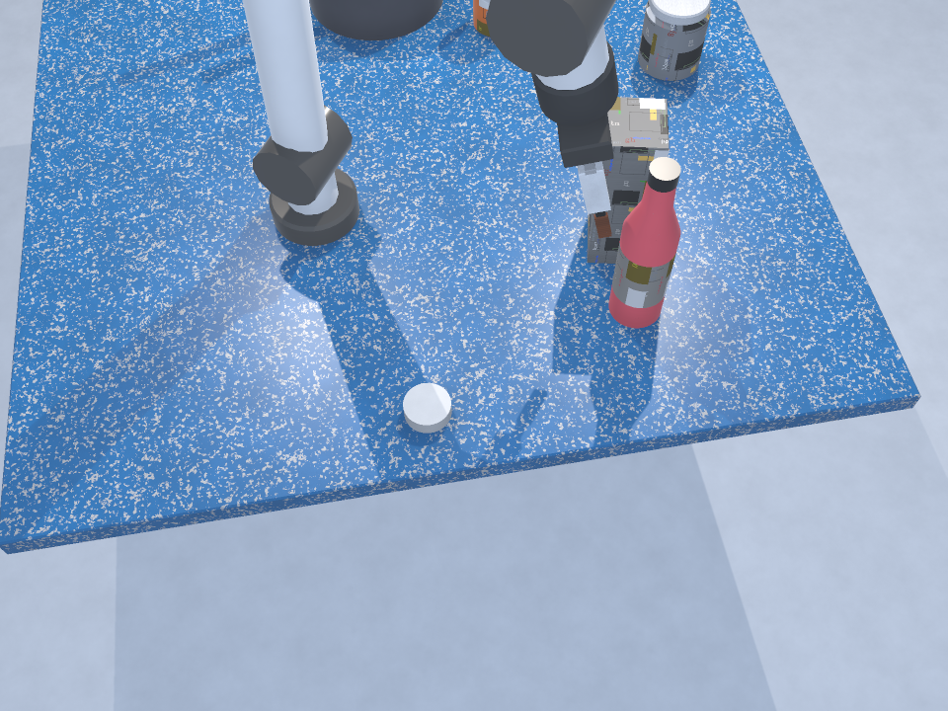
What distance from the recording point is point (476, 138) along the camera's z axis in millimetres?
1290

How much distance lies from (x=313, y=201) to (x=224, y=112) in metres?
0.256

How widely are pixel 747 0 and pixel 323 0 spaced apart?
5.132 ft

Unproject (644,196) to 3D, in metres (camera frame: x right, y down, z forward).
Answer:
(0.167, -0.157, 0.984)

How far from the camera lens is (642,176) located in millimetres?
1050

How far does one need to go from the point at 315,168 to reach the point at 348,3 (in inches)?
14.10

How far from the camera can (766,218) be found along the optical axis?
1.215 metres

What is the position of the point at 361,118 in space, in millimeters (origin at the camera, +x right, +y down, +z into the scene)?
(-147, -311, 1312)

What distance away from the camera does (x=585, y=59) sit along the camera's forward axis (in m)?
0.775

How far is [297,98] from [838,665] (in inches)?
50.92

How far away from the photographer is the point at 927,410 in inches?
76.14

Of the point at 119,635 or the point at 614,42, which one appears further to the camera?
the point at 119,635

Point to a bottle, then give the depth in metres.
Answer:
(647,249), 1.015 metres

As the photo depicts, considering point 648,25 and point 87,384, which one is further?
point 648,25

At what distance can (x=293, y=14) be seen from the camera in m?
0.939

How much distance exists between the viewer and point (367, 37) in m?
1.384

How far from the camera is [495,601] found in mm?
1746

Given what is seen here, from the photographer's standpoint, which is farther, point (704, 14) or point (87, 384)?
point (704, 14)
